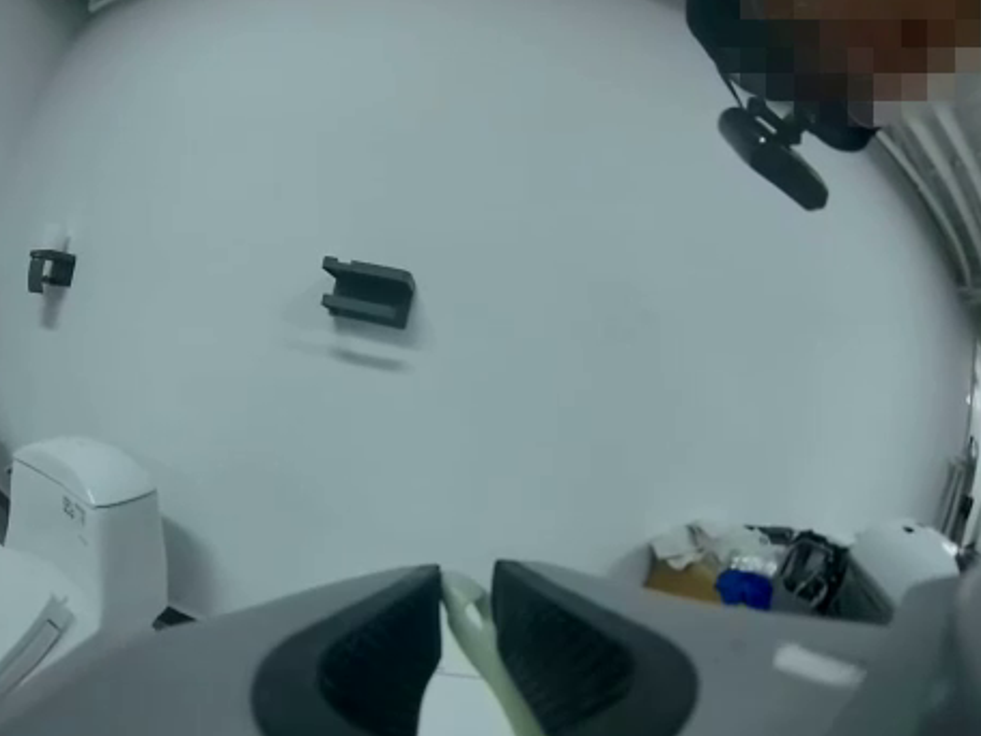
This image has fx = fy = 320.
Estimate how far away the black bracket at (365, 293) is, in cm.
59.6
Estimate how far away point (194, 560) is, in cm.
70.5
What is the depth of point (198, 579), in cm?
71.2
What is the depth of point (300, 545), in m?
0.70
